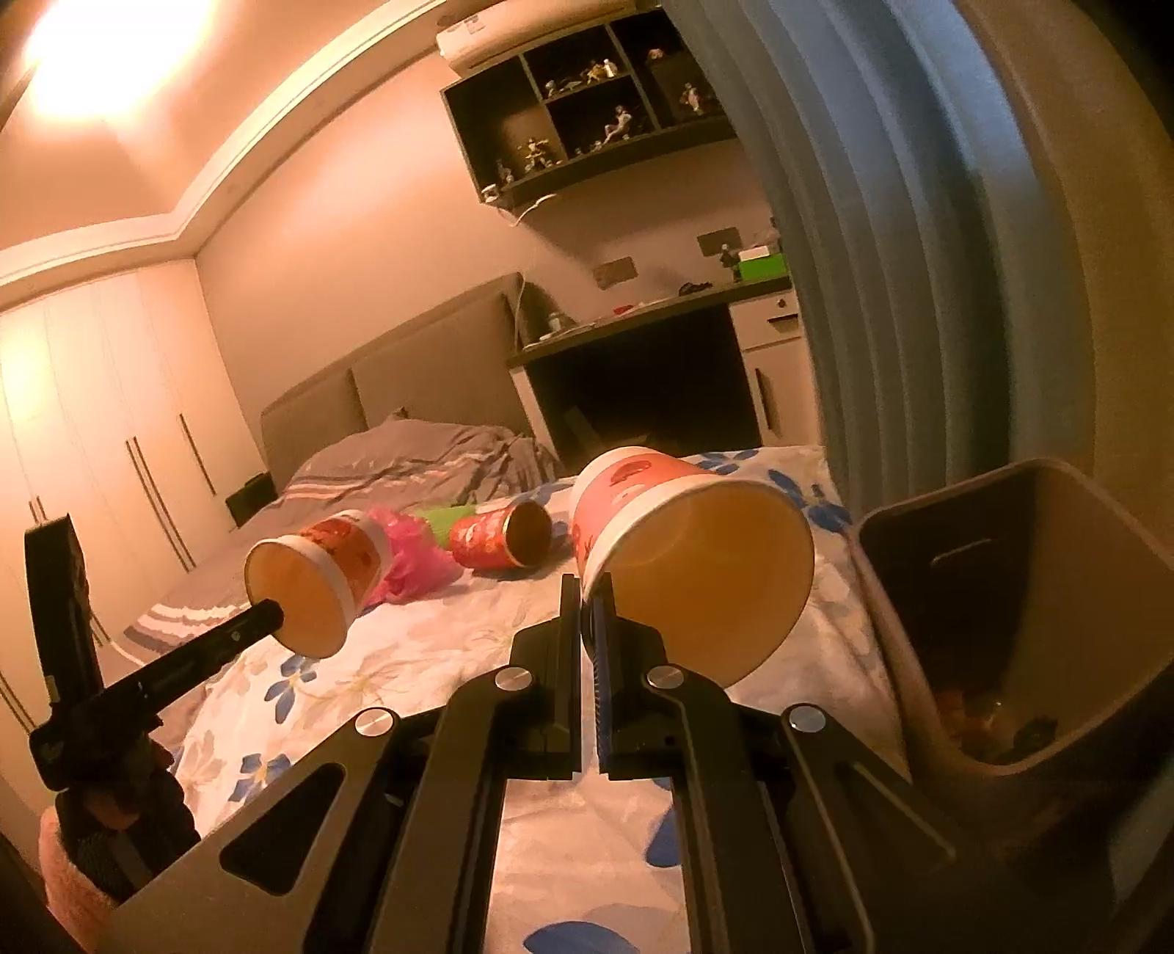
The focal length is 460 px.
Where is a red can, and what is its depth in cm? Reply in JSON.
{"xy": [507, 538], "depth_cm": 38.0}
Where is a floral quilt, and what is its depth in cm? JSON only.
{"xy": [588, 859], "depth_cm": 15.6}
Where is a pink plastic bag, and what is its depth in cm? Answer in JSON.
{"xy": [422, 568], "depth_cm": 41.8}
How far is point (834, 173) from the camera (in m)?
0.567
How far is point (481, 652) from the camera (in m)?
0.300
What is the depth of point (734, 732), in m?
0.063
